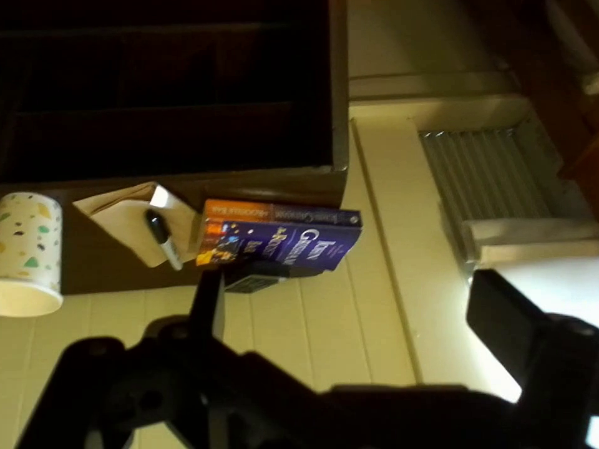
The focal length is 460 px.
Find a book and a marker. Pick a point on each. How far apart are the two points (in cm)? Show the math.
Book: pixel (299, 236), depth ≈ 54.4 cm
Marker: pixel (157, 225), depth ≈ 52.0 cm
Gap in the image plane ≈ 16.3 cm
Depth gap = 54.4 − 52.0 = 2.4 cm
Distance = √(gap in the image plane² + depth gap²) = √(16.3² + 2.4²) = 16.5 cm
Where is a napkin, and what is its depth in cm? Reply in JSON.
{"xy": [115, 209], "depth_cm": 50.3}
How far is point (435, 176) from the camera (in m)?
0.903
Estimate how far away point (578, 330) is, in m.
0.114
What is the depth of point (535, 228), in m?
0.757
